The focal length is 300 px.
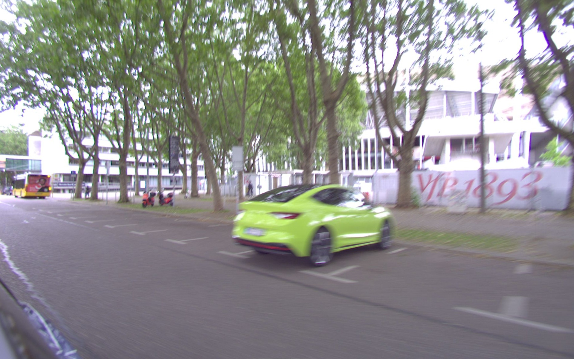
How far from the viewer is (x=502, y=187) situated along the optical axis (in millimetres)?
18744

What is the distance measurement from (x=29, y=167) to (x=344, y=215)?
86.8m

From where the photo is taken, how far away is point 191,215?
17.4m

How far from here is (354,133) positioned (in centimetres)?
5971

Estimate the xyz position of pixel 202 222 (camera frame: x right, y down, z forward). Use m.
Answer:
(-3.75, 2.03, 14.05)

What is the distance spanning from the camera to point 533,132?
61580 millimetres

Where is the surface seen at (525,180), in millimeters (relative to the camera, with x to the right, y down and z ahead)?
(14635, 103, 17979)

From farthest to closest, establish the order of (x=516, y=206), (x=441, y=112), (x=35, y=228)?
(x=441, y=112) > (x=516, y=206) > (x=35, y=228)

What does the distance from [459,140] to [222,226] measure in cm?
6205

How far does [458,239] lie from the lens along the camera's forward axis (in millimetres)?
8999

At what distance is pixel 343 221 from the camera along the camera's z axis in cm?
617

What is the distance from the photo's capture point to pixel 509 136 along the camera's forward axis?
54.2 meters

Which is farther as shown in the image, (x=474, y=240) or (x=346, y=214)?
(x=474, y=240)

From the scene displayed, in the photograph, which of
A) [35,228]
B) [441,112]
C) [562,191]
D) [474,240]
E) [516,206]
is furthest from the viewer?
[441,112]

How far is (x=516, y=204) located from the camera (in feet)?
59.9

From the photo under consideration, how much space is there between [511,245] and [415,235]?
2559 millimetres

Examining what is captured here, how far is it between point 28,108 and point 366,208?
125 ft

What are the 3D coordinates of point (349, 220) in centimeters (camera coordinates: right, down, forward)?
(142, 87, 632)

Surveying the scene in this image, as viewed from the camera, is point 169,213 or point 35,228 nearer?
point 35,228

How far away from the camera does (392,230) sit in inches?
308

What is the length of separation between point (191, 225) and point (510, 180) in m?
19.0

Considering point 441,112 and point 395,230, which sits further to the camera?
point 441,112

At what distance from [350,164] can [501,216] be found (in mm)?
60760
